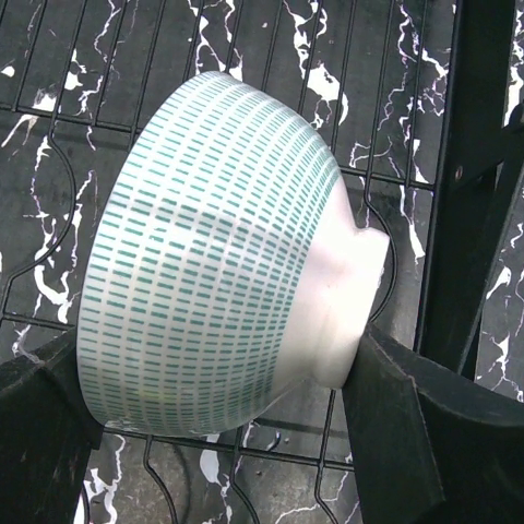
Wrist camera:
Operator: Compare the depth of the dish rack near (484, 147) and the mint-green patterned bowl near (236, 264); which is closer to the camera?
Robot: The mint-green patterned bowl.
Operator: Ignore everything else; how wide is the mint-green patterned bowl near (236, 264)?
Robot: ~6.6 centimetres.
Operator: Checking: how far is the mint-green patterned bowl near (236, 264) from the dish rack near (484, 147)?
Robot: ~13.6 centimetres.
